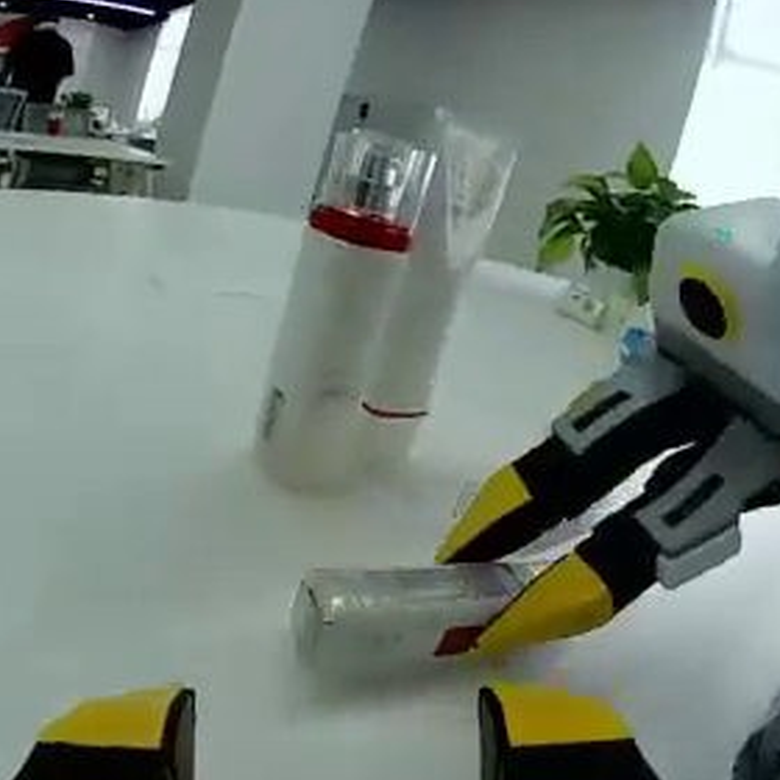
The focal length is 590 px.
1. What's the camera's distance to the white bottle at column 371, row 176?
About 23.2 cm.
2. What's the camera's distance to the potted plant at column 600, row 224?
About 99.1 cm.
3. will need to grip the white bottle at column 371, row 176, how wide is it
About 4.4 cm.
